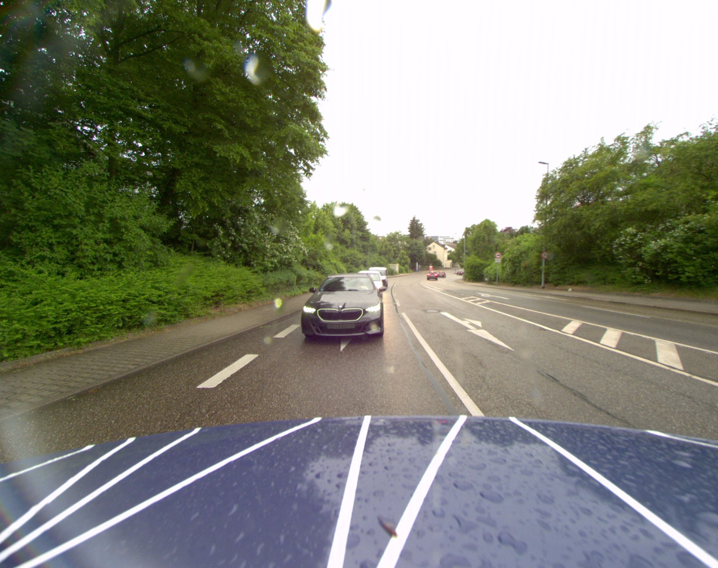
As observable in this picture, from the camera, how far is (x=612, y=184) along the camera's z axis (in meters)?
15.3

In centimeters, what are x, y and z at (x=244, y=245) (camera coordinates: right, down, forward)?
(-498, -170, 1242)

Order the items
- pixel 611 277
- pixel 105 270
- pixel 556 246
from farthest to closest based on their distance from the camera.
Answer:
pixel 556 246 → pixel 611 277 → pixel 105 270

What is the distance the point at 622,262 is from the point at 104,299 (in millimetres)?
22058

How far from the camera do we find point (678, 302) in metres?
12.7

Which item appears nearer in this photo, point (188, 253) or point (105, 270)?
point (105, 270)

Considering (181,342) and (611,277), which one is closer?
(181,342)

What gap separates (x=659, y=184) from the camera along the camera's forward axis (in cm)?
1443

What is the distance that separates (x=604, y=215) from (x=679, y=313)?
23.1ft

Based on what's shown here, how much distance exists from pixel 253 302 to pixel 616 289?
19.8m

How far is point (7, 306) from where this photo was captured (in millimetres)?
4786

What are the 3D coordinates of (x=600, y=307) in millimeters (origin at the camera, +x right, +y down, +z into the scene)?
(11144, 1044, 12698)

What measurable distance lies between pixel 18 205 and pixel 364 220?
58.4m

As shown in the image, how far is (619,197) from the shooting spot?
17530 millimetres

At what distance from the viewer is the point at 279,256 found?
13.8m

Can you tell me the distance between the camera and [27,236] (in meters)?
5.72

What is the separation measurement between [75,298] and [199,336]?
2.38m

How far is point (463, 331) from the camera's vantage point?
761 centimetres

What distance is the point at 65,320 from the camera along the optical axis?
529 centimetres

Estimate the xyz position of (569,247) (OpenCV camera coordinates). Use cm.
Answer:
(1549, -265, 2016)

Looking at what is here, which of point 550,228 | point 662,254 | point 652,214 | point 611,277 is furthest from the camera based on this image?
point 550,228

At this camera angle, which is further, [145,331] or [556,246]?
[556,246]

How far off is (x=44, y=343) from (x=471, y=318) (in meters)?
10.3
